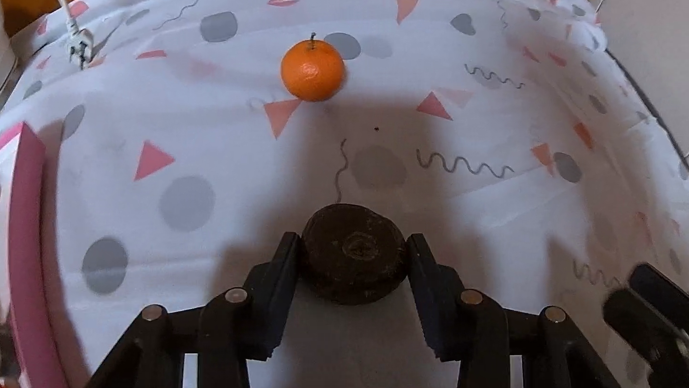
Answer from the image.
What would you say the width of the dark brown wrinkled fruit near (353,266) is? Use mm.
Around 40mm
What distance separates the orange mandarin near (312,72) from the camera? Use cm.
Around 16.2cm
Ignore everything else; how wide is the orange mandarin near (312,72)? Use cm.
Around 3.8cm
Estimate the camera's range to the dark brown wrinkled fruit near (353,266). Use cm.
Around 10.1cm
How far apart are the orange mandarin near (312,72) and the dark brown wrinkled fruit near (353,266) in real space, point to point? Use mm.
Around 111mm
